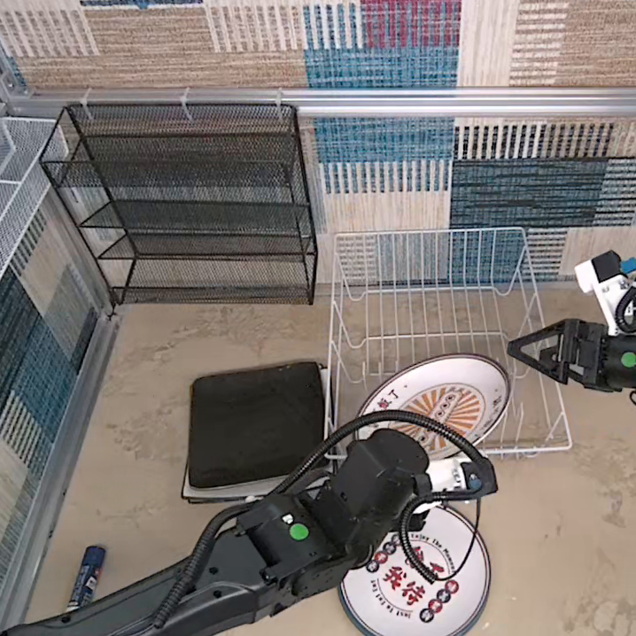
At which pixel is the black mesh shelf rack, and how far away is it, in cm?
(179, 204), 111.4 cm
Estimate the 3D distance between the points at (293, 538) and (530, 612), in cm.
44.7
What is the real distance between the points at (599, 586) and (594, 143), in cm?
65.7
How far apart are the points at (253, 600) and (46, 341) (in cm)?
75.7
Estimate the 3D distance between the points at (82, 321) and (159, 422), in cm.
28.7
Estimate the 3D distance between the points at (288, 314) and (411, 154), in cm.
37.6
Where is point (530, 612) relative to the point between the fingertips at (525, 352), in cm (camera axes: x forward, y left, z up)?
9.0, -2.2, -33.3
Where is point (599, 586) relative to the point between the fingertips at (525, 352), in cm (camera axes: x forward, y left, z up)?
11.2, -11.7, -30.8
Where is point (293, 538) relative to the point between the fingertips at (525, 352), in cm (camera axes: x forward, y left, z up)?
-23.1, 22.8, -15.0
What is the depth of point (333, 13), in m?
0.88
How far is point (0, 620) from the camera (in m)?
0.92
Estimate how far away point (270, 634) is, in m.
0.85
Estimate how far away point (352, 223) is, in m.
1.16
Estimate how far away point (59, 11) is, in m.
0.86
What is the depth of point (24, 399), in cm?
100.8
